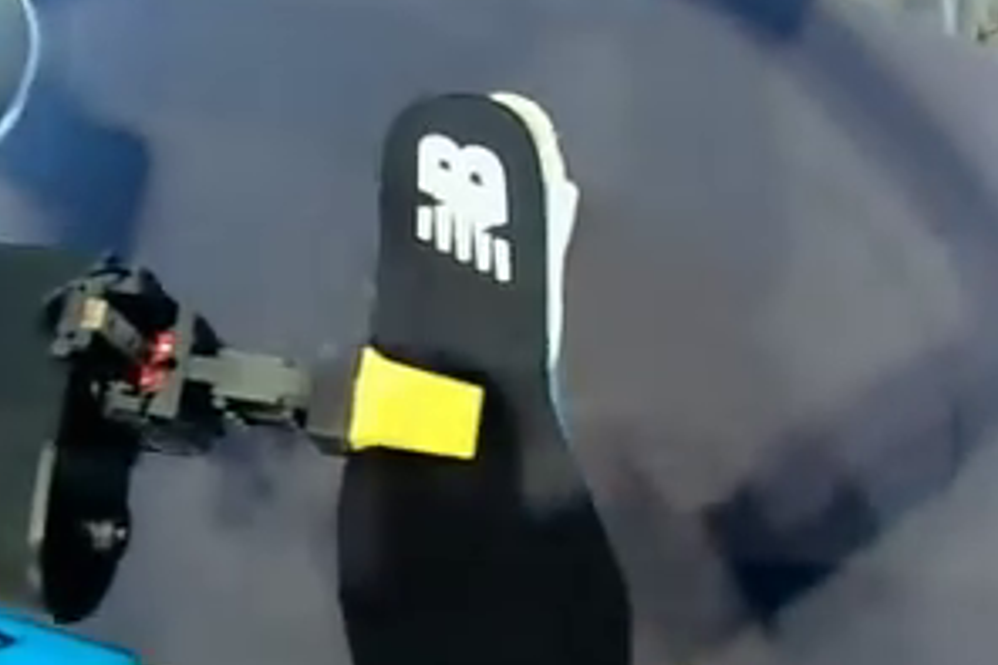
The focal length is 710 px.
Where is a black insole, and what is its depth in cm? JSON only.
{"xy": [480, 568], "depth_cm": 21.1}
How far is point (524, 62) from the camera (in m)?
0.488
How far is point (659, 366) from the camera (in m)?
0.464
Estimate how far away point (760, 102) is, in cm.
47.2
